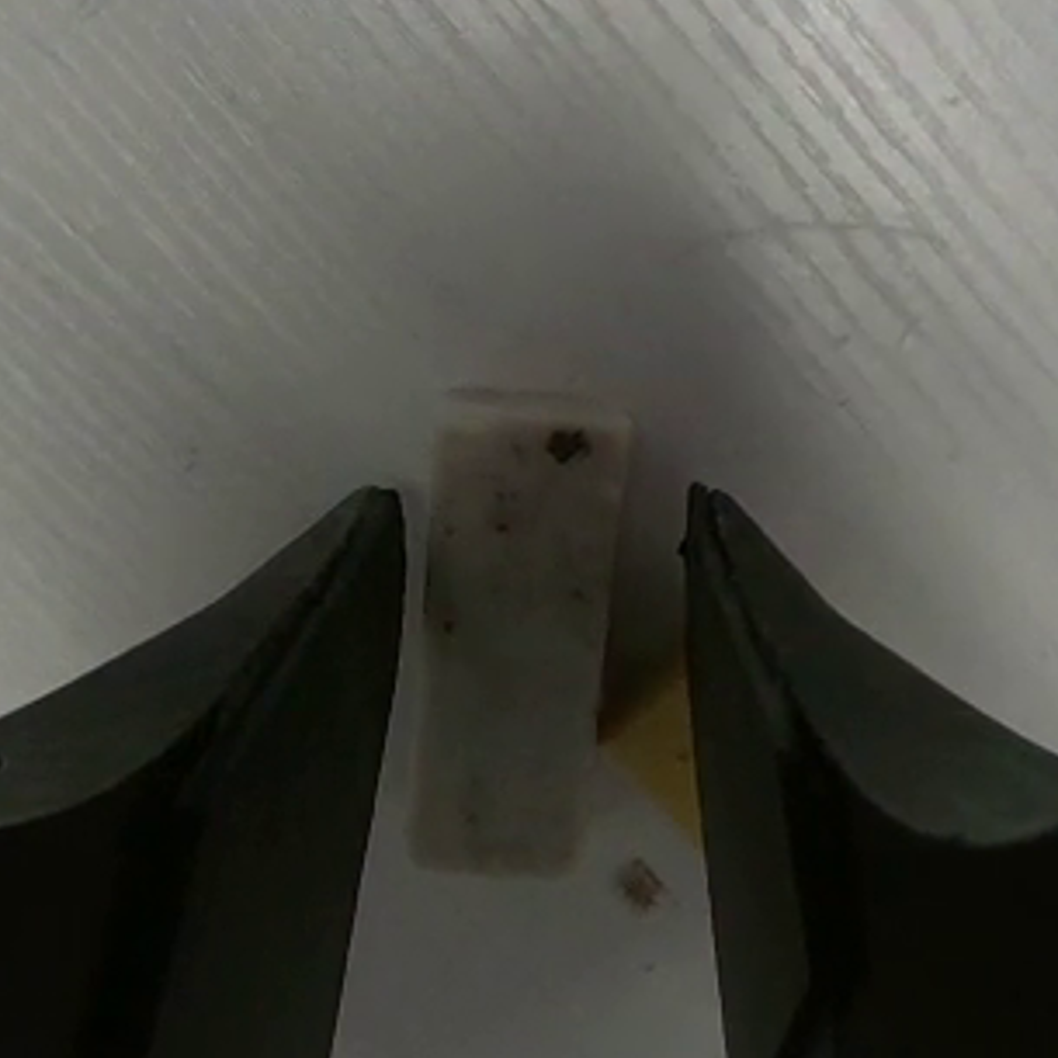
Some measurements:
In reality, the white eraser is 2.0 cm wide.
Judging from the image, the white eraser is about 5.6 cm long.
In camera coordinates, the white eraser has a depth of 14.4 cm.
